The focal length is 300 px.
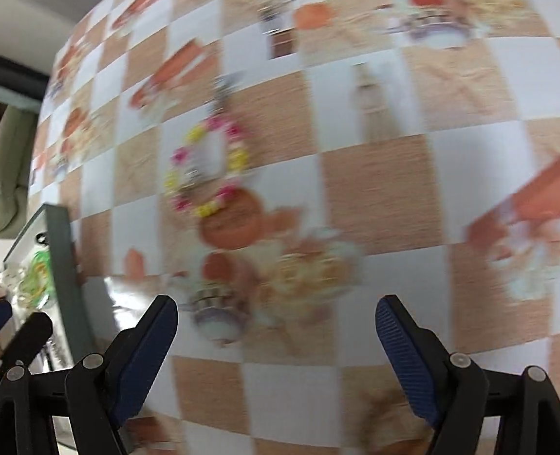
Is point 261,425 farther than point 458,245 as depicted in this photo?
Yes

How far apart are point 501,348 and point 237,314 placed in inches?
6.50

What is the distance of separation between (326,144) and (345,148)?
0.01 metres

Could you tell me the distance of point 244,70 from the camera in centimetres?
20.3

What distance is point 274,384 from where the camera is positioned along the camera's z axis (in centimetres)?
17.5

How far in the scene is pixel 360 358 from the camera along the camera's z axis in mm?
156

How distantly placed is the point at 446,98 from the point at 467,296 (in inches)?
4.50

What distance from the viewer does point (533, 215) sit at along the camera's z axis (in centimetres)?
12.2

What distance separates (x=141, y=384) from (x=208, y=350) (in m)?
0.13

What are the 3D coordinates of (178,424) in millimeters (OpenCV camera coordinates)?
(-85, 167, 204)

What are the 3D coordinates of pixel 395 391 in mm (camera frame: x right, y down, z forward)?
(67, 95, 146)

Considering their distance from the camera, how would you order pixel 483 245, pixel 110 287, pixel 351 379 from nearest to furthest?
1. pixel 483 245
2. pixel 351 379
3. pixel 110 287

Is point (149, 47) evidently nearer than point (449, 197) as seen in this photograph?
No

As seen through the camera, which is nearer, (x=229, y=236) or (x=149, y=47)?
(x=229, y=236)

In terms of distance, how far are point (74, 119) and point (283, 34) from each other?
29.4 cm

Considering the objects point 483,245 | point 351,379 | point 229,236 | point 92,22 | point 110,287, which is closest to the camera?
point 483,245

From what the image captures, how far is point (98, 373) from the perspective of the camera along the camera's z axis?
0.06 metres

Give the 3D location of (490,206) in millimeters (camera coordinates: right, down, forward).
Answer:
(115, -11, 134)

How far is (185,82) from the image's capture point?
8.89 inches

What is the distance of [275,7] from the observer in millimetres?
197

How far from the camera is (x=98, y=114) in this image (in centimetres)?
28.1

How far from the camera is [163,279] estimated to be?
217 millimetres

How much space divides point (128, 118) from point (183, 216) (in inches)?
5.18
